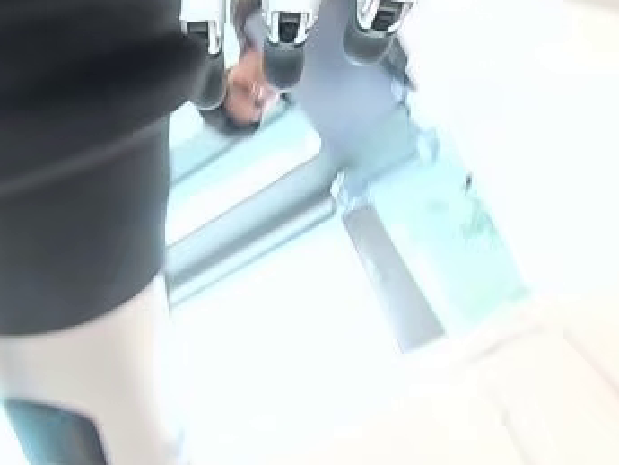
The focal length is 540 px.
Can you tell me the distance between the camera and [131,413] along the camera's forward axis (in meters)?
0.058

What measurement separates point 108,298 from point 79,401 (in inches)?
0.53

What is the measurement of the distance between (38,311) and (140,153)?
0.055 ft

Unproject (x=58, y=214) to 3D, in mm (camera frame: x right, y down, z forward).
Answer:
(-21, -1, 42)

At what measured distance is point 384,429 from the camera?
842mm

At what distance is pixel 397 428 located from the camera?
0.835 m

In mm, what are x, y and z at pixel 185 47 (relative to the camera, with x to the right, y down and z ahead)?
(-11, -17, 48)

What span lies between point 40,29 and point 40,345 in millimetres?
28

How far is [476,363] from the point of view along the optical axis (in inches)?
33.78

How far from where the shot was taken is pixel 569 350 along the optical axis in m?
0.805

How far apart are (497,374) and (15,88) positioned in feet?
2.825

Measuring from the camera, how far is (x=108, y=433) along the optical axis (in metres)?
0.057

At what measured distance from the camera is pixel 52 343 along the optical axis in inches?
1.90

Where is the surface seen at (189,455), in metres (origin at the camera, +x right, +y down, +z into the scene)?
(-0.020, 0.037, 0.088)

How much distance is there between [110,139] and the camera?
0.139 feet

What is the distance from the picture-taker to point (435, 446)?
2.580 feet
